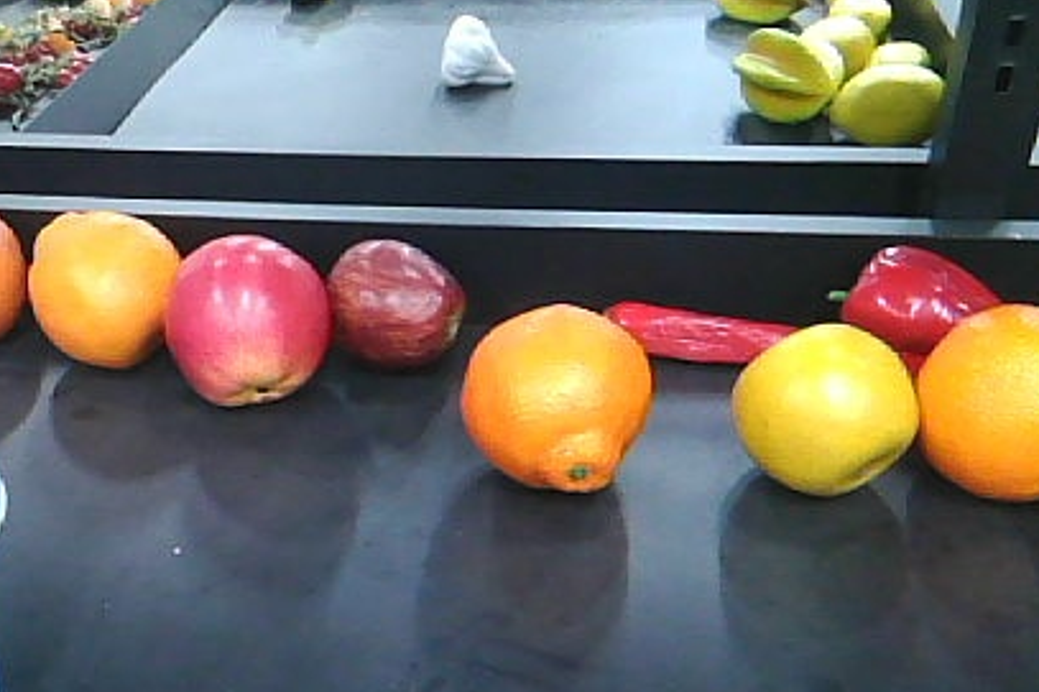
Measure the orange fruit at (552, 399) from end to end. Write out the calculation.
Real span ≈ 9.1 cm
Edges: (513, 478), (597, 311)
Apparent span = √((597 − 513)² + (478 − 311)²) = 187 px
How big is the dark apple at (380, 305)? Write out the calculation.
Real span ≈ 7.4 cm
Edges: (333, 305), (463, 305)
Apparent span = 463 − 333 = 130 px
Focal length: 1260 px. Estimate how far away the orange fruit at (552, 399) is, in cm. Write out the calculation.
Distance from the camera = focal length × real span ÷ apparent span = 1260 × 9.1 ÷ 187 = 61.3 cm
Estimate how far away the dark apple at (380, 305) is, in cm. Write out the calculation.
Distance from the camera = focal length × real span ÷ apparent span = 1260 × 7.4 ÷ 130 = 71.7 cm
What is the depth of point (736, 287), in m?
0.745
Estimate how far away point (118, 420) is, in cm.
72.5
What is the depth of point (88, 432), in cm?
71.7
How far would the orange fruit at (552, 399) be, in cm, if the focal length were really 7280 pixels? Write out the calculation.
Distance from the camera = focal length × real span ÷ apparent span = 7280 × 9.1 ÷ 187 = 354.3 cm
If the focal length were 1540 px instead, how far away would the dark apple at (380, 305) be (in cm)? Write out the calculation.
Distance from the camera = focal length × real span ÷ apparent span = 1540 × 7.4 ÷ 130 = 87.7 cm
